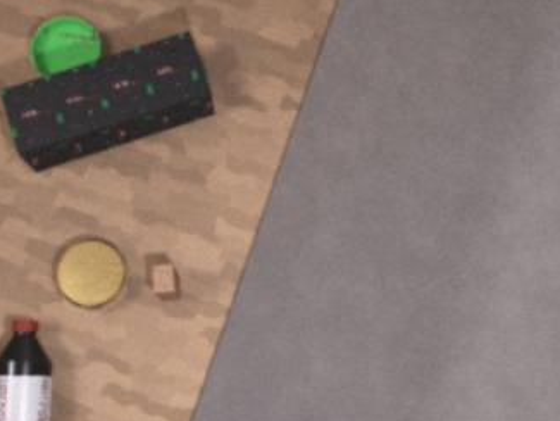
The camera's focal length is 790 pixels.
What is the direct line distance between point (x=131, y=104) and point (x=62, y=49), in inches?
7 in.

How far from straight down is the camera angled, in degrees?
14 deg.

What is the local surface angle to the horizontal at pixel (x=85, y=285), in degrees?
0 deg.

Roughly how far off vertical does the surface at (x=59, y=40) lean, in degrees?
89 deg.

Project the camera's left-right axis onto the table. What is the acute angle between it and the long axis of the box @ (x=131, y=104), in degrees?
19 deg.

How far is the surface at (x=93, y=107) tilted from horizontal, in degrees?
0 deg.

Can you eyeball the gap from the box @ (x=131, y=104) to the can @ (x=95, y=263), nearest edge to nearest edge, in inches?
4 in.

